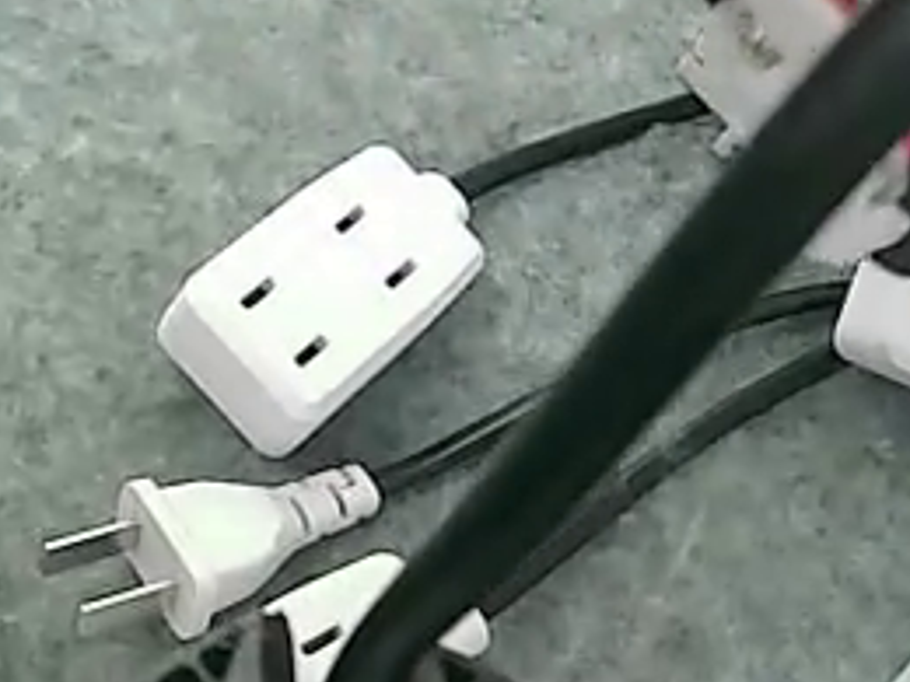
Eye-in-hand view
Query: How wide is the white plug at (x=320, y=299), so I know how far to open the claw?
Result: About 3.0 cm, judging by the image.
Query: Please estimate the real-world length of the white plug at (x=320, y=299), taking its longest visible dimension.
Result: That's around 5.3 cm.
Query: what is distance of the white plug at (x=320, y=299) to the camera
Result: It's about 24.2 cm away.
